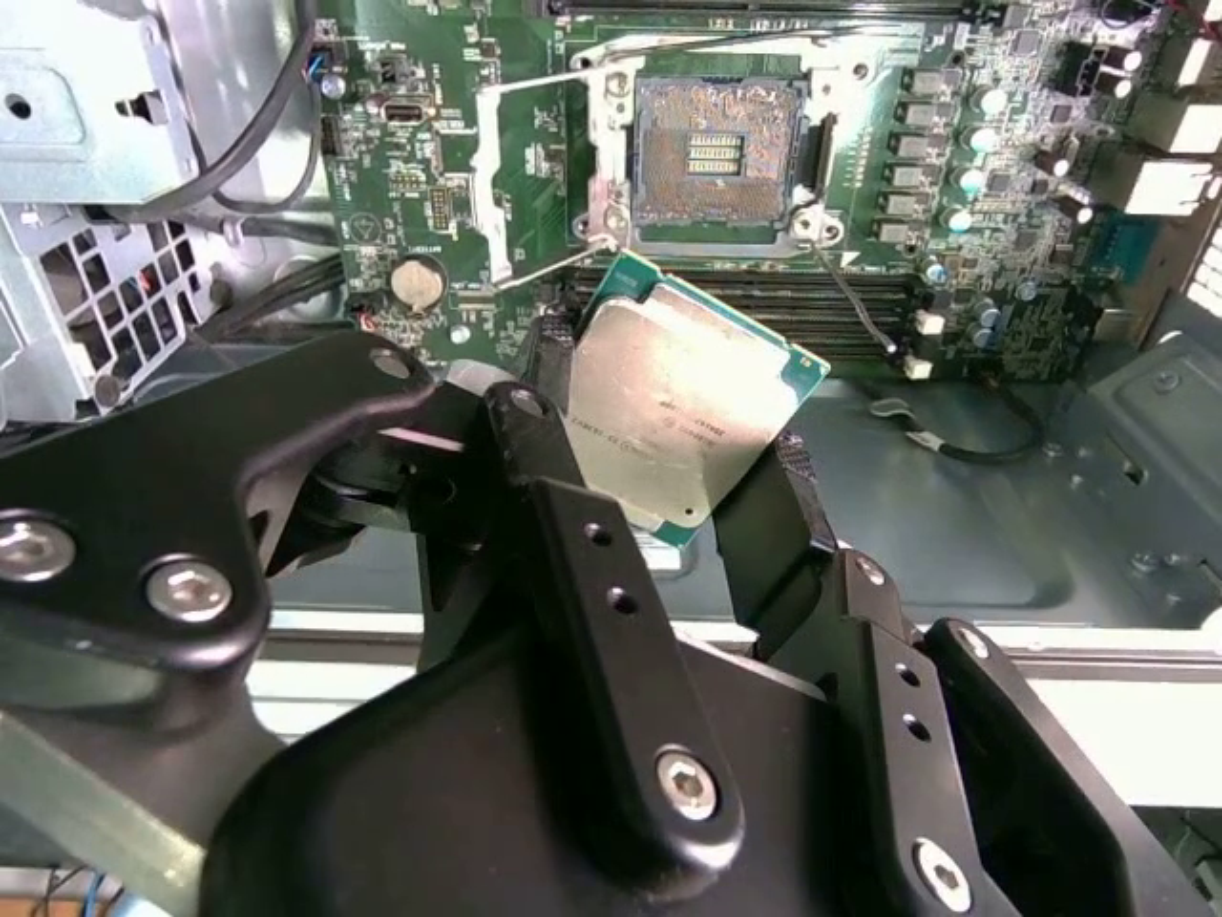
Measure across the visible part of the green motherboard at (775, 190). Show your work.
Real size: about 30.3 cm
Opposite edges: (333, 190), (1207, 190)
Size in pixels = 1207 - 333 = 874 px
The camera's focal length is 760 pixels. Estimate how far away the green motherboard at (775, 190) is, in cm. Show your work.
Distance = focal length * real size / size in pixels = 760 * 30.3 / 874 = 26.3 cm
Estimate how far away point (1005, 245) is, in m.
0.289
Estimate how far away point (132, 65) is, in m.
0.185
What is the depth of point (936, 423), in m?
0.302
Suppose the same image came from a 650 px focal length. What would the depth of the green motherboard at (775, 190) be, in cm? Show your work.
Distance = focal length * real size / size in pixels = 650 * 30.3 / 874 = 22.5 cm
